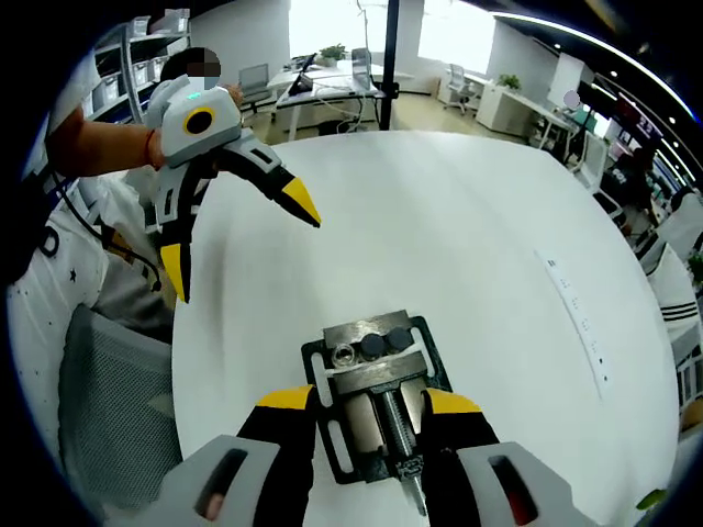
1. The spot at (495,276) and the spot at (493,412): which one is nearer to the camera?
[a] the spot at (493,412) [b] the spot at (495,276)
[a]
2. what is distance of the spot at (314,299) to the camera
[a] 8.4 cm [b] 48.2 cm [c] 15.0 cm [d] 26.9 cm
[d]
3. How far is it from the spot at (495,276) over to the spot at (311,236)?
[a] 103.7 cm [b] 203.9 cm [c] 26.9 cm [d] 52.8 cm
[c]
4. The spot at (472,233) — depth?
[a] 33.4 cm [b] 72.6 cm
[a]
